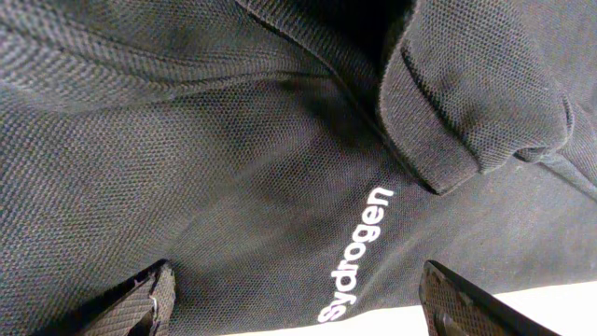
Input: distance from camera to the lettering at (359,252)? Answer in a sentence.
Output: The distance from the camera to the lettering at (359,252) is 0.121 m.
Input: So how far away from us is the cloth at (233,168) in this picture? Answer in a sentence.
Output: From the lens, the cloth at (233,168) is about 0.090 m away.
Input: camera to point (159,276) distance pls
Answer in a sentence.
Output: Point (159,276) sits 0.086 m from the camera.
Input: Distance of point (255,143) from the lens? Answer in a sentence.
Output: From the look of it, point (255,143) is 0.091 m from the camera.
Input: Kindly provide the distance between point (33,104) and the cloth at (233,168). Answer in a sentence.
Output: The segment joining point (33,104) and the cloth at (233,168) has a length of 0.048 m.
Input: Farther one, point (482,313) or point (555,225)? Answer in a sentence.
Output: Of the two, point (482,313) and point (555,225), the farther is point (555,225).
